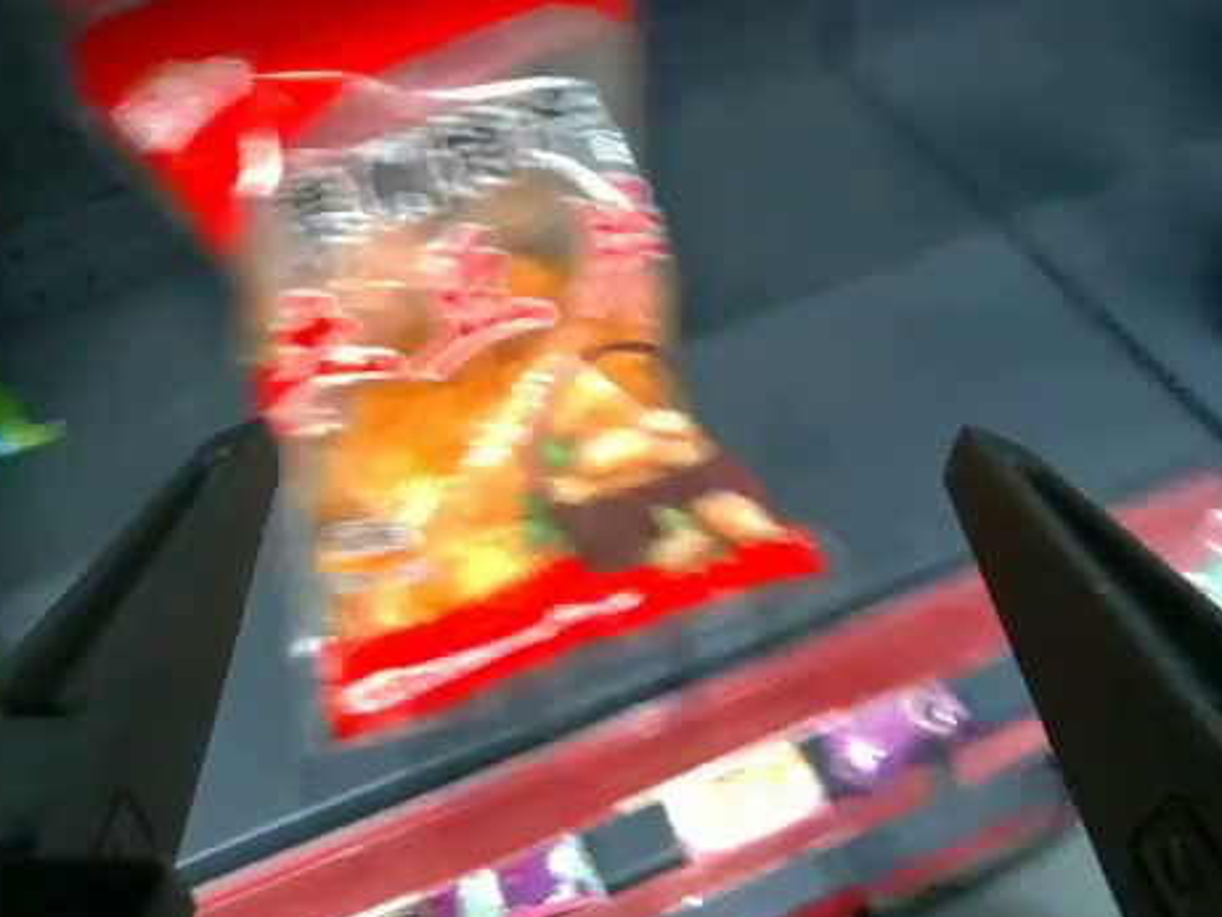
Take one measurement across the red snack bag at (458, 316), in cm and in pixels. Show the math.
Physical size ≈ 19.9 cm
Edges: (373, 80), (577, 643)
Size in pixels = sqrt((577 - 373)^2 + (643 - 80)^2) = 599 px
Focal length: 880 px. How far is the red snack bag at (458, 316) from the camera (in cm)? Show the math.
Depth = focal length * physical size / size in pixels = 880 * 19.9 / 599 = 29.2 cm
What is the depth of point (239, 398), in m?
0.400
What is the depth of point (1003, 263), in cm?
38.6
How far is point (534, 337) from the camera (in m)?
0.284
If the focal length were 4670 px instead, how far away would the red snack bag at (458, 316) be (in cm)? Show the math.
Depth = focal length * physical size / size in pixels = 4670 * 19.9 / 599 = 155.1 cm
